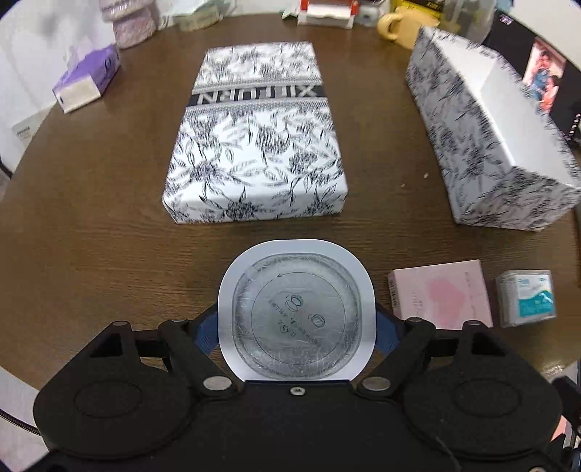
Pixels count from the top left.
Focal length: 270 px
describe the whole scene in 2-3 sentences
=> The view looks down on a dark brown tabletop, with a black gripper along the bottom edge and a round, pale-rimmed item between its sides. Beyond it lies a black-and-white floral box or lid, with an open box in a similar pattern to the right. A pink box and a small teal-labelled box sit on the right, and more items line the far edge, including a yellow mug.
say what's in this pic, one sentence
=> A black gripper is at a round clear-topped item on a dark brown table, with black-and-white patterned boxes and a few smaller boxes around it.
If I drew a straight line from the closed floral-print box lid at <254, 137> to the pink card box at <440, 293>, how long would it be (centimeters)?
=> approx 21.5 cm
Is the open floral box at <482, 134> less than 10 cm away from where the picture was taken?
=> No
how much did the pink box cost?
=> Can't tell from the photo.
